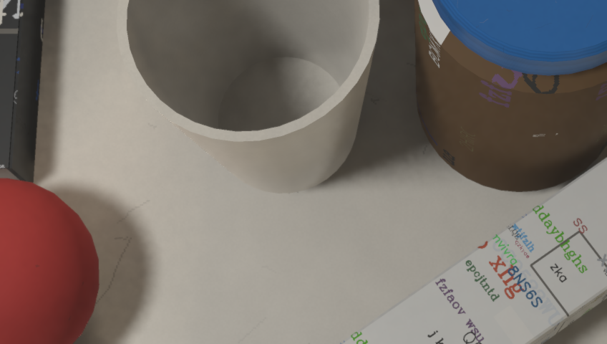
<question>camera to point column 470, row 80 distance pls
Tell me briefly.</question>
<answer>Looks like 0.377 m.</answer>
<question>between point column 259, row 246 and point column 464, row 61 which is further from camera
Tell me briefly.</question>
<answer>That would be point column 259, row 246.</answer>
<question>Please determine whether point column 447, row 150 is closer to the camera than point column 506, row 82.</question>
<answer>No.</answer>
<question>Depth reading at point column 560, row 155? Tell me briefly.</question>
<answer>0.432 m from the camera.</answer>
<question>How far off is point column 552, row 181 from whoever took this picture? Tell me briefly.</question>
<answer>The camera is 0.465 m from point column 552, row 181.</answer>
